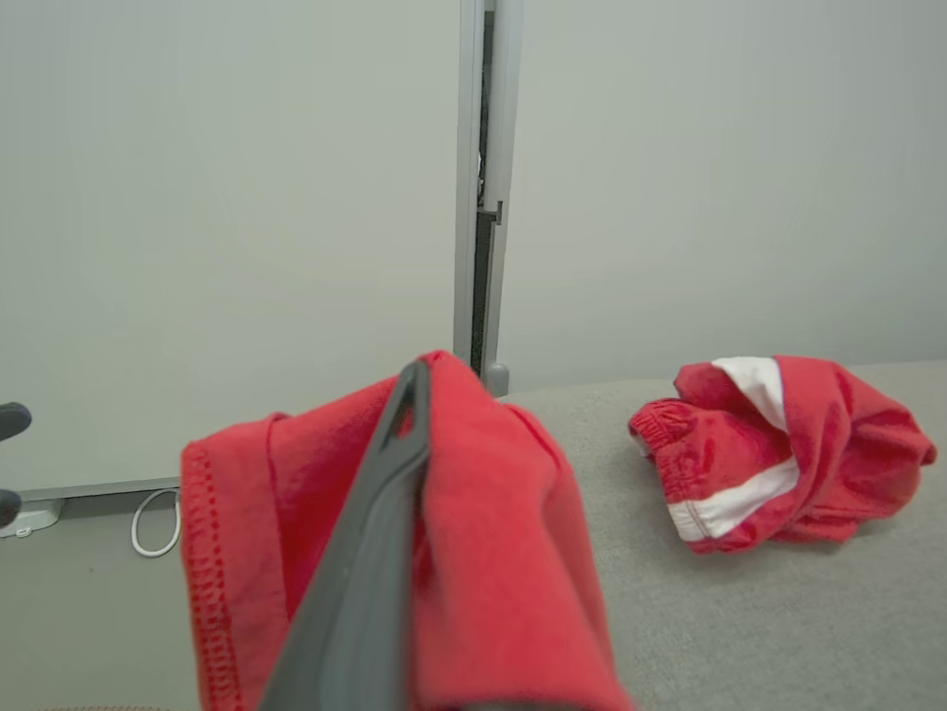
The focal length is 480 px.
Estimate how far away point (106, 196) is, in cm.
59.9
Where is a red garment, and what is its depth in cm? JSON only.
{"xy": [788, 450], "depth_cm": 26.5}
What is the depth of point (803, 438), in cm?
24.7
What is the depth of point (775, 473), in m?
0.26
